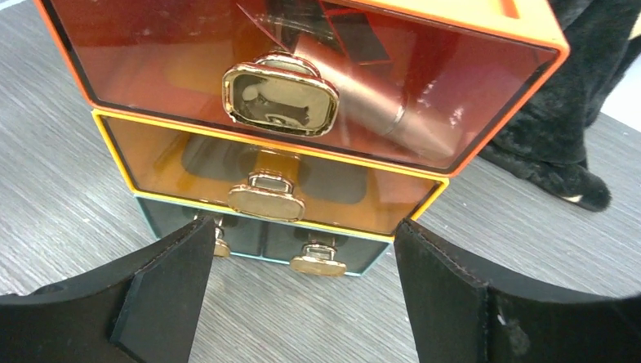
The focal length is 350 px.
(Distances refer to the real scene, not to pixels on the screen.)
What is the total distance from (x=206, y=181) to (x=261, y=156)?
4.0 centimetres

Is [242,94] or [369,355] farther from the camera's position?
[369,355]

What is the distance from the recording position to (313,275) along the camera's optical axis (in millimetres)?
279

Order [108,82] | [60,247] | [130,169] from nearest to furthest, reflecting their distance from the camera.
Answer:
1. [108,82]
2. [130,169]
3. [60,247]

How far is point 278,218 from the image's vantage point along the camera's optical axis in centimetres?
18.9

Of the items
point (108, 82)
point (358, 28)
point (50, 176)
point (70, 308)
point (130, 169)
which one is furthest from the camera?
point (50, 176)

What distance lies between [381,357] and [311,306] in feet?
0.204

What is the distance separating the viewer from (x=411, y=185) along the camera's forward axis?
172 mm

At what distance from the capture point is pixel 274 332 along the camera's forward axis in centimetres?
25.2

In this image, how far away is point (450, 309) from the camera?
93mm

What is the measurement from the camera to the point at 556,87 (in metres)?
0.300

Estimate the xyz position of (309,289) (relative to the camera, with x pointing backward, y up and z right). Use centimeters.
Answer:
(-27.3, -8.3, -0.9)

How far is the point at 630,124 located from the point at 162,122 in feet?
1.868

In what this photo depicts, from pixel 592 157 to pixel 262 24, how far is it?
456mm

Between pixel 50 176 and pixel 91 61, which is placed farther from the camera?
pixel 50 176

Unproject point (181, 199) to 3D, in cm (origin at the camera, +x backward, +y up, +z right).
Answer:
(-20.4, -1.0, -8.1)

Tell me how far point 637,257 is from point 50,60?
2.010 feet

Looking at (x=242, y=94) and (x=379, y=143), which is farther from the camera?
(x=379, y=143)

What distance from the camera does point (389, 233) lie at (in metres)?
0.216

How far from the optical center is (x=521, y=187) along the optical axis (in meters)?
0.372

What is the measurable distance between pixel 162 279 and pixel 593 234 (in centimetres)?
40.9

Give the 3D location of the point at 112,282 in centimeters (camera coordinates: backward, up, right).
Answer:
(-7.7, -2.3, -4.7)

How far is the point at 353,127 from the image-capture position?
0.142 m
